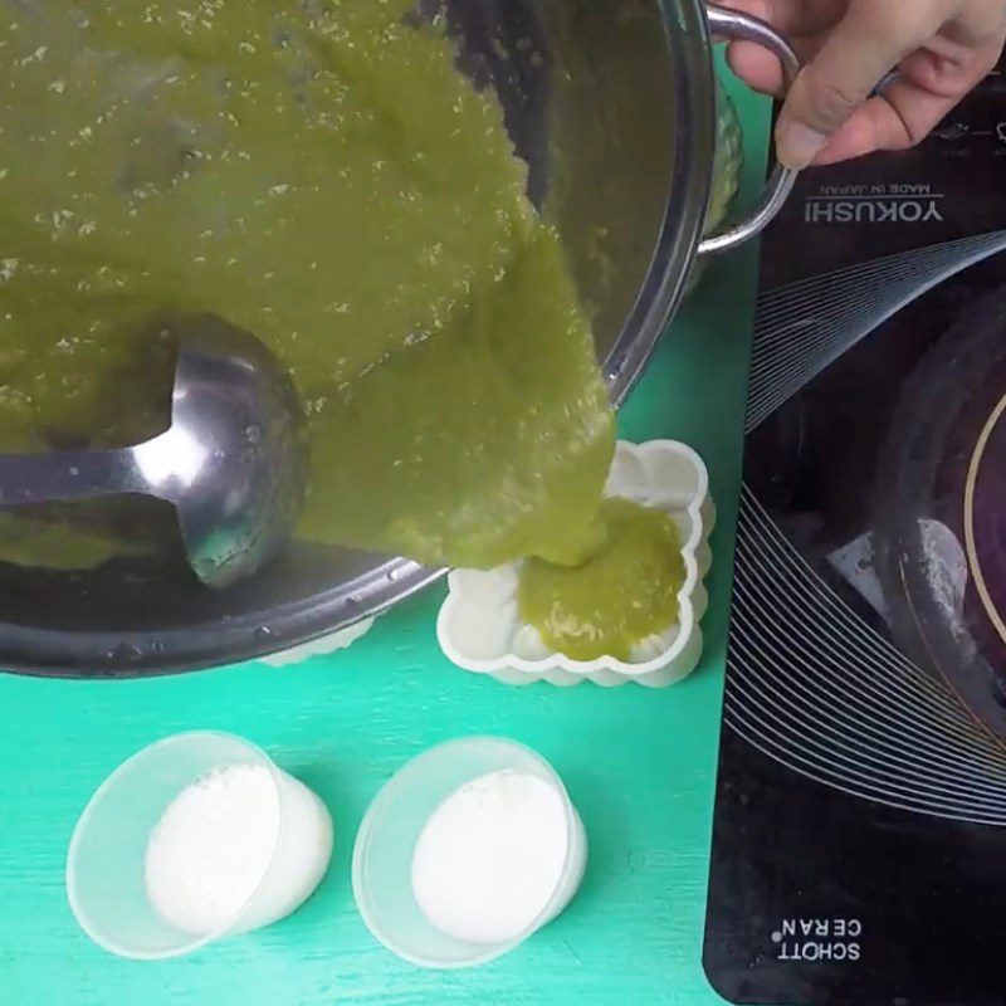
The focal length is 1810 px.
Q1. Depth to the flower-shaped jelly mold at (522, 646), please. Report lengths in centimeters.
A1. 56.6 centimeters

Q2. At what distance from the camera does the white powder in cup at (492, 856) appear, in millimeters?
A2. 559 millimeters

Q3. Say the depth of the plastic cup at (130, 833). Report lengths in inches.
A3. 22.7 inches

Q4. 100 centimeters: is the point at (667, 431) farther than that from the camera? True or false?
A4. false

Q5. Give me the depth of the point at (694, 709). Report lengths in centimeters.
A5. 56.5 centimeters

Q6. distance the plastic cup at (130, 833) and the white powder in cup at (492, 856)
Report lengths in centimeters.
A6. 11.7 centimeters

